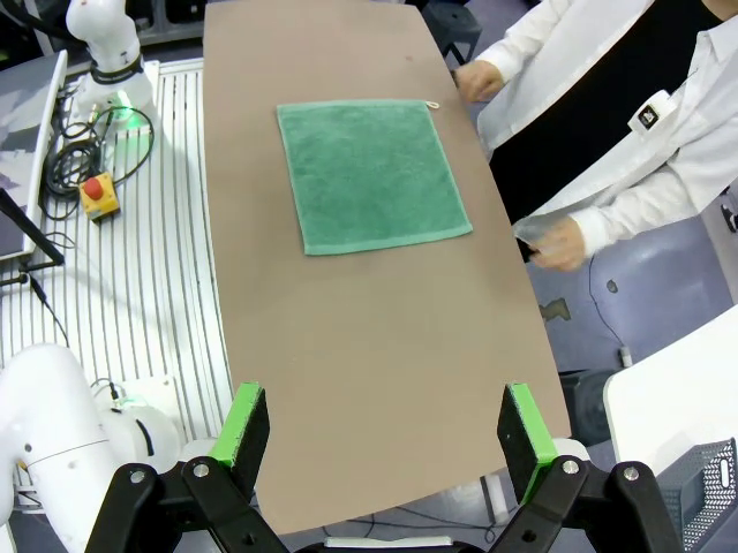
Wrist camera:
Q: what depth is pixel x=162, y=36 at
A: about 166.7 cm
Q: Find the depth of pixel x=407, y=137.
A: about 84.7 cm
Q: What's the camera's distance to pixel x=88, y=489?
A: about 29.6 cm
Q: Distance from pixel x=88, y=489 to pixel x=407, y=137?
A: about 82.6 cm
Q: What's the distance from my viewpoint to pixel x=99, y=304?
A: about 71.7 cm
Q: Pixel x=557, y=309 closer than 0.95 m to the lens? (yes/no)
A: no
